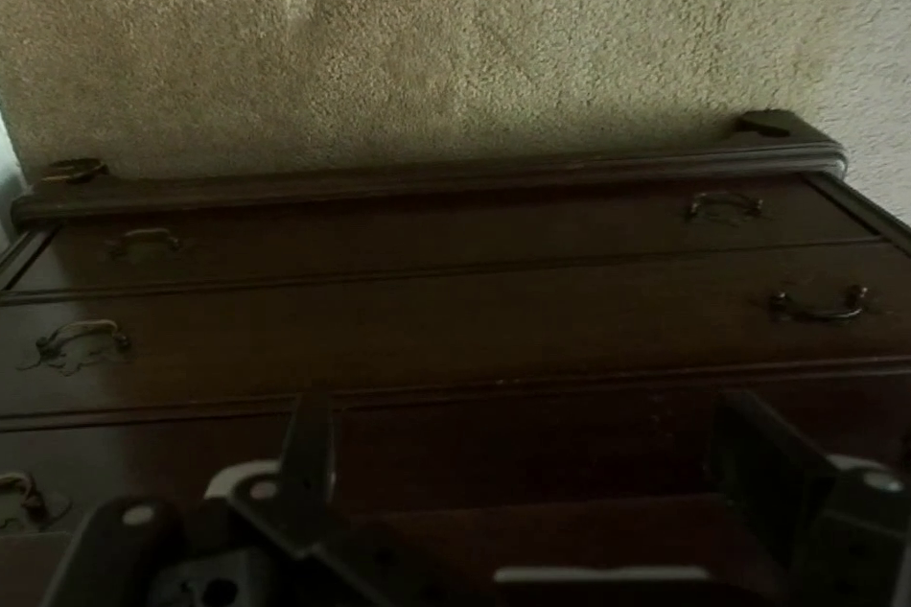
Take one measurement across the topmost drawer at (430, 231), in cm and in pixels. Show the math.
Actual size ≈ 77.6 cm
Opposite edges: (36, 259), (834, 204)
Apparent size = √((834 - 36)² + (259 - 204)²) = 800 px
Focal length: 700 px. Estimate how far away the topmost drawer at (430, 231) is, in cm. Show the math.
Depth = focal length × actual size / apparent size = 700 × 77.6 / 800 = 67.9 cm
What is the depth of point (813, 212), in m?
0.668
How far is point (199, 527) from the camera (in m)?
0.113
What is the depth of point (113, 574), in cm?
9.4
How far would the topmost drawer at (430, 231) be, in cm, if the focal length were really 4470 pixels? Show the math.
Depth = focal length × actual size / apparent size = 4470 × 77.6 / 800 = 433.6 cm
